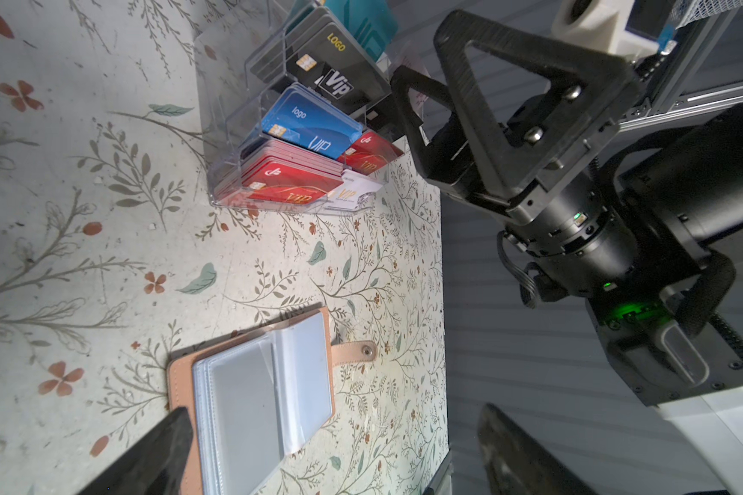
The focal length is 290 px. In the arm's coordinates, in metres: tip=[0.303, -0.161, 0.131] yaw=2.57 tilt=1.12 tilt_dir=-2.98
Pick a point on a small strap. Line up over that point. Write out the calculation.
Small strap: pixel (348, 351)
Spot straight below the gripper: (146, 381)
Offset right in the picture ~ 0.190 m
Offset up in the picture ~ -0.004 m
Picture right, in the arm's axes = (cos(yaw), sin(yaw)) = (cos(2.57), sin(2.57)) = (-0.841, 0.541)
Picture up, in the arm's axes = (-sin(yaw), cos(yaw)) = (-0.541, -0.841)
Move = offset right * picture right + offset up * picture up = 0.190 * (-0.841, 0.541) + (-0.004) * (-0.541, -0.841) = (-0.158, 0.106) m
New position = tip + move = (0.303, -0.161) + (-0.158, 0.106) = (0.145, -0.055) m
Length of the move = sqrt((-0.158)**2 + 0.106**2) = 0.190 m
Lined up before moving (within 0.02 m)? 0.190 >= 0.02, so no
